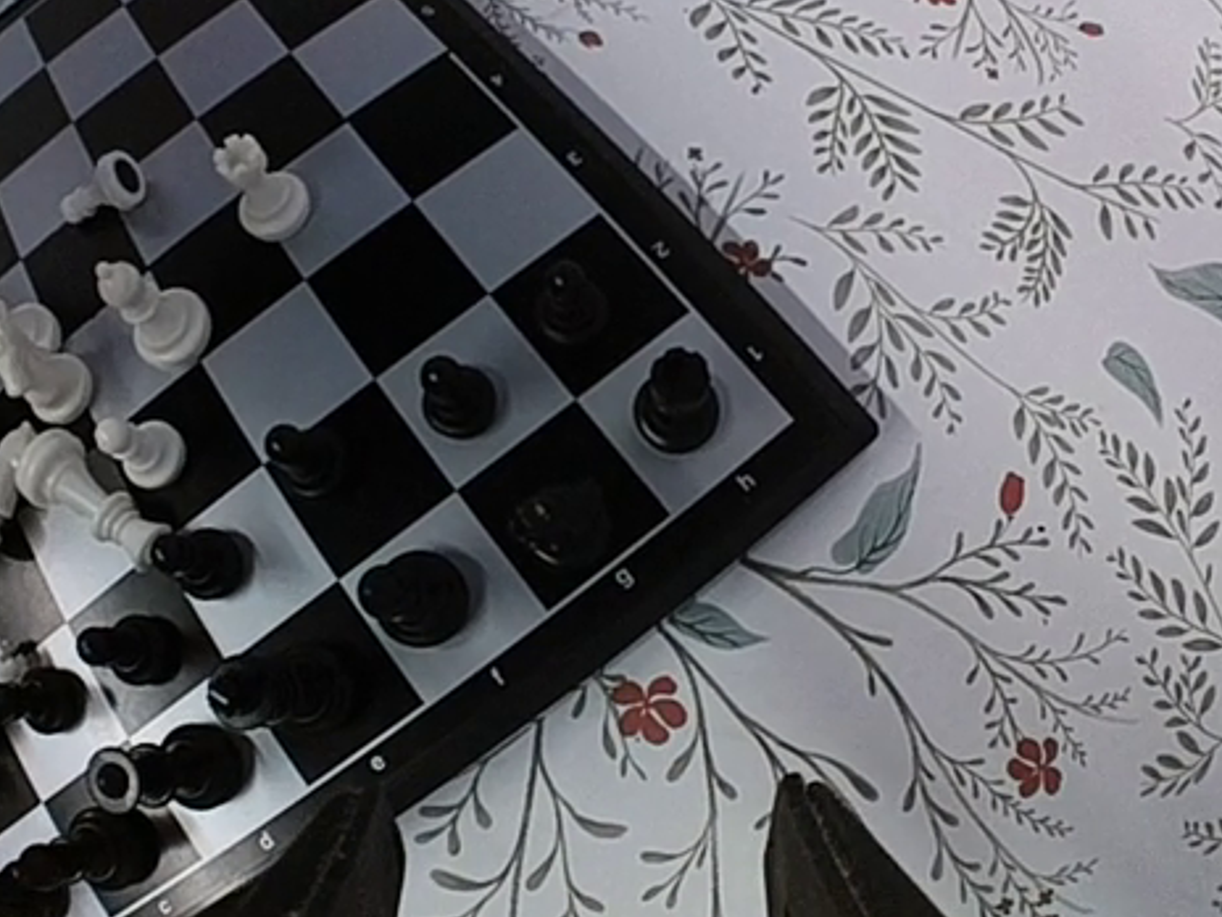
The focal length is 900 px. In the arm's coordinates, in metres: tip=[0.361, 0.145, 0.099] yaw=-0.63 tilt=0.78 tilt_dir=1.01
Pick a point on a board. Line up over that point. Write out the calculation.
Board: at (254, 6)
Spot straight below the gripper: (609, 757)
Error right in the image ≈ -0.094 m
Error up in the image ≈ 0.198 m
Image right, in the arm's axes = (cos(yaw), sin(yaw)) = (cos(-0.63), sin(-0.63)) = (0.808, -0.589)
Image up, in the arm's axes = (-sin(yaw), cos(yaw)) = (0.589, 0.808)
Move = error right × image right + error up × image up = -0.094 × (0.808, -0.589) + 0.198 × (0.589, 0.808) = (0.041, 0.215) m
Target = tip + move = (0.361, 0.145) + (0.041, 0.215) = (0.402, 0.360) m
Length of the move = √(0.041² + 0.215²) = 0.219 m
Lined up before the move (within 0.02 m)? 0.219 ≥ 0.02, so no
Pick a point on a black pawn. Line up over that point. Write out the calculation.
Black pawn: at (417, 599)
Spot straight below the gripper: (609, 757)
Error right in the image ≈ -0.034 m
Error up in the image ≈ 0.032 m
Image right, in the arm's axes = (cos(yaw), sin(yaw)) = (cos(-0.63), sin(-0.63)) = (0.808, -0.589)
Image up, in the arm's axes = (-sin(yaw), cos(yaw)) = (0.589, 0.808)
Move = error right × image right + error up × image up = -0.034 × (0.808, -0.589) + 0.032 × (0.589, 0.808) = (-0.009, 0.046) m
Target = tip + move = (0.361, 0.145) + (-0.009, 0.046) = (0.352, 0.191) m
Length of the move = √((-0.009)² + 0.046²) = 0.047 m
Lined up before the move (within 0.02 m)? 0.047 ≥ 0.02, so no
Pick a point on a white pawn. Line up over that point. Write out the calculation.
White pawn: at (148, 449)
Spot straight below the gripper: (609, 757)
Error right in the image ≈ -0.098 m
Error up in the image ≈ 0.065 m
Image right, in the arm's axes = (cos(yaw), sin(yaw)) = (cos(-0.63), sin(-0.63)) = (0.808, -0.589)
Image up, in the arm's axes = (-sin(yaw), cos(yaw)) = (0.589, 0.808)
Move = error right × image right + error up × image up = -0.098 × (0.808, -0.589) + 0.065 × (0.589, 0.808) = (-0.041, 0.110) m
Target = tip + move = (0.361, 0.145) + (-0.041, 0.110) = (0.320, 0.255) m
Length of the move = √((-0.041)² + 0.110²) = 0.117 m
Lined up before the move (within 0.02 m)? 0.117 ≥ 0.02, so no
